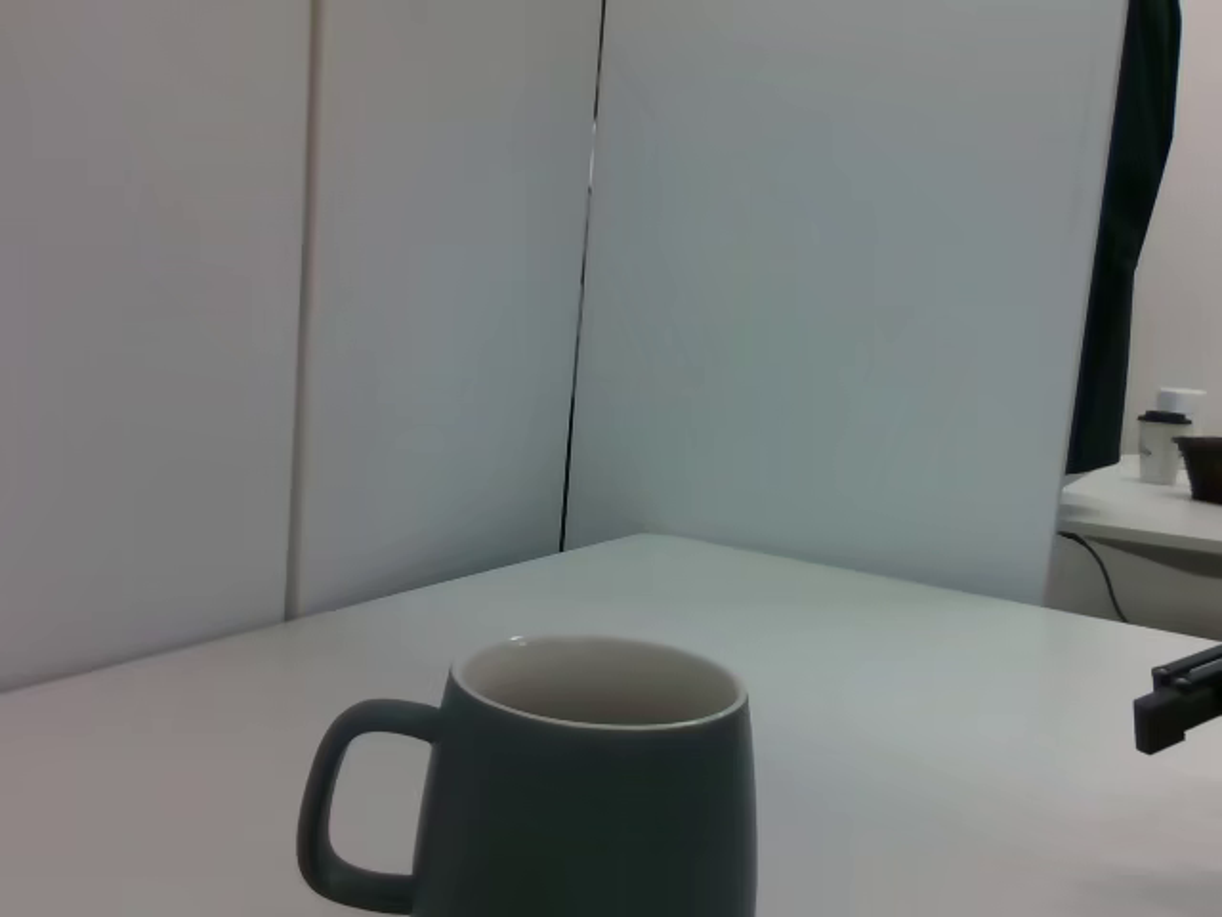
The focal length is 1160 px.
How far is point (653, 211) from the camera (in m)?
0.898
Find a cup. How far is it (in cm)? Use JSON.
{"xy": [592, 784], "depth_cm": 26.8}
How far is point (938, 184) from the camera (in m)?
0.822
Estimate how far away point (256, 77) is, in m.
0.569
